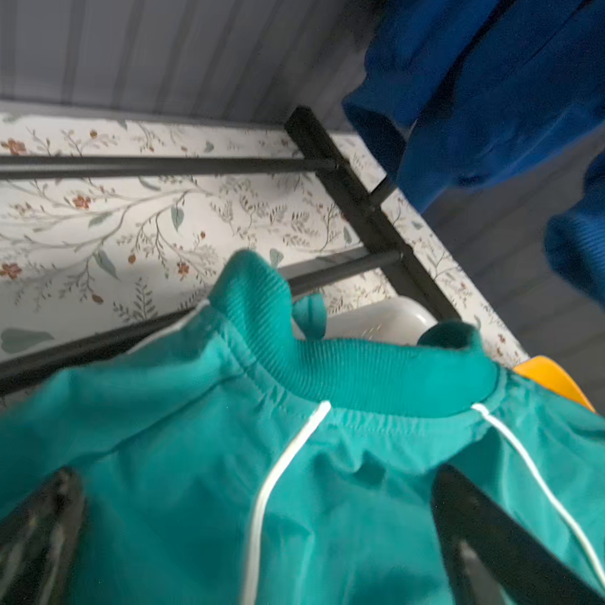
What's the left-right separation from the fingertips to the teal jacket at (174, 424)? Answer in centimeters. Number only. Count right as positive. -2.7
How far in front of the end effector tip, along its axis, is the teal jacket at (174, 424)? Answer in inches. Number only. 1.1
